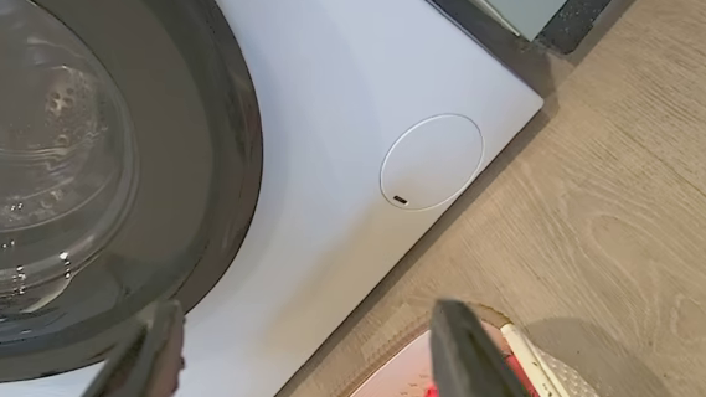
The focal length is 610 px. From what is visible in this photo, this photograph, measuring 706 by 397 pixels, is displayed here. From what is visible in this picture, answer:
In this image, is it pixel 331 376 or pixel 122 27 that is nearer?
pixel 122 27

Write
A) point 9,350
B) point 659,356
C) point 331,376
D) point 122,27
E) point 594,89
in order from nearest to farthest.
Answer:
point 122,27 → point 659,356 → point 9,350 → point 594,89 → point 331,376

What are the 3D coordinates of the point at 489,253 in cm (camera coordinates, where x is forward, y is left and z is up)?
(65.9, -14.1, -5.8)

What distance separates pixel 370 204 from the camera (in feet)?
2.093

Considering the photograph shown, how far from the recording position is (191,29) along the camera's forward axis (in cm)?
43.0

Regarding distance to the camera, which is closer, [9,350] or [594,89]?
[9,350]

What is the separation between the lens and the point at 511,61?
617 mm

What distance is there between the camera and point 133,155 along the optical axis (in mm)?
508

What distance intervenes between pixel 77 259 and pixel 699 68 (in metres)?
0.592

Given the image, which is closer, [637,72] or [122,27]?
[122,27]

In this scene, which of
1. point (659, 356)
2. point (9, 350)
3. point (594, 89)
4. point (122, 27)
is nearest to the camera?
point (122, 27)

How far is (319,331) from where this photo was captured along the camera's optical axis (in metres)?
0.740

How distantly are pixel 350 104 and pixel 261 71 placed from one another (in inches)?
3.62

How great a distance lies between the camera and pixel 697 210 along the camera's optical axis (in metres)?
0.521

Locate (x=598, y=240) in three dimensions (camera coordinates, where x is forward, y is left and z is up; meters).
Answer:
(0.574, -0.220, -0.038)

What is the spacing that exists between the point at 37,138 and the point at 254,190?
7.44 inches

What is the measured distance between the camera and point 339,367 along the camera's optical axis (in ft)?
2.493

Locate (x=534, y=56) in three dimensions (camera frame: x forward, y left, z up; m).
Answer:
(0.636, -0.179, 0.142)

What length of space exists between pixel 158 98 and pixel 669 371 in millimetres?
448

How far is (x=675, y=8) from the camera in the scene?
60.9 centimetres

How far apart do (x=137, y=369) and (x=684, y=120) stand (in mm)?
575

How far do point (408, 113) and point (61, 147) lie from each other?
315 mm

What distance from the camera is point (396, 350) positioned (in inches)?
20.07
